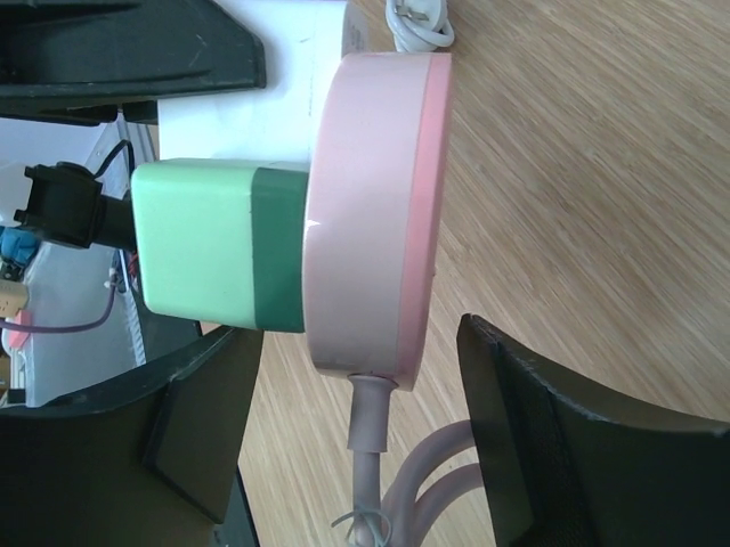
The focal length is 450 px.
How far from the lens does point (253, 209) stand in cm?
10.5

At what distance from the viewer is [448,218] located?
307 mm

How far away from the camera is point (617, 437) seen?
0.202ft

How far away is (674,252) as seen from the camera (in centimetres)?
22.1

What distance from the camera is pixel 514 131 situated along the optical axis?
0.288 m

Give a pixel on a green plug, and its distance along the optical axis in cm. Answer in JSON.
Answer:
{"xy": [217, 245], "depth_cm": 11.0}

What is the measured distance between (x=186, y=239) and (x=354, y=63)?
6.0 centimetres

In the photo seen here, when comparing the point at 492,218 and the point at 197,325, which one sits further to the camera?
the point at 197,325

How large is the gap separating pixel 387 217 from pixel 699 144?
0.213 m

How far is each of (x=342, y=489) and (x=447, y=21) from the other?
35.5 cm

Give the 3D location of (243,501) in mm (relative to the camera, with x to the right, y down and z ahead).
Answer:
(-107, 199, 385)

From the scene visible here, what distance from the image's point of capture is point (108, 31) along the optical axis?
0.388ft

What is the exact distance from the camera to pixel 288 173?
4.13 inches

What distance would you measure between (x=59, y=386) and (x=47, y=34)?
72.1 cm

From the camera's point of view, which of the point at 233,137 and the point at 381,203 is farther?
the point at 233,137

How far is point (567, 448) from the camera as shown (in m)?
0.076

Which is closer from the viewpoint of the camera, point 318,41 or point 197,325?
point 318,41

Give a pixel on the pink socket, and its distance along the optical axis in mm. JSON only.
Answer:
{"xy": [371, 217], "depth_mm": 97}

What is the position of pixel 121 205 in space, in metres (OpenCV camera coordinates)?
(-0.303, -0.083, 0.548)
